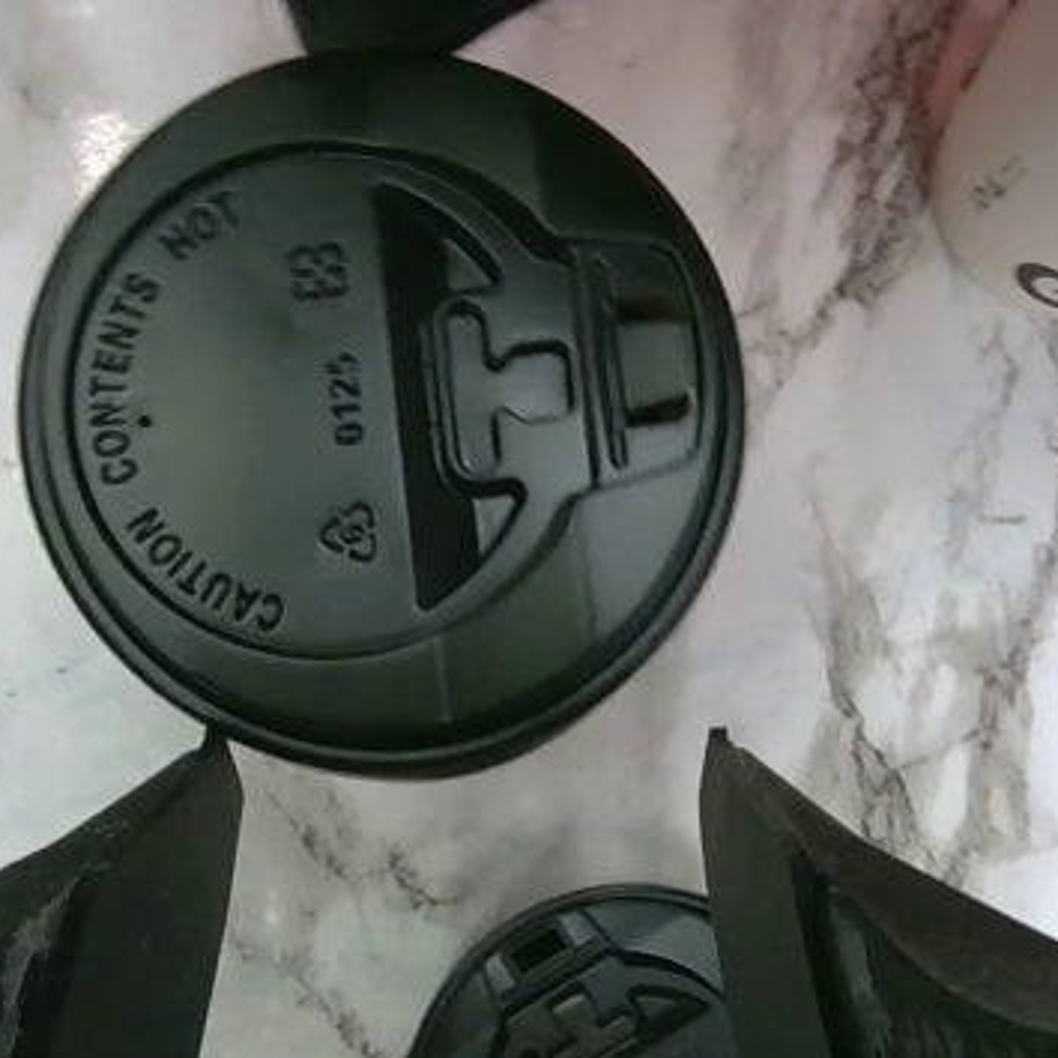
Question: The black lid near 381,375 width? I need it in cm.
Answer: 8.2

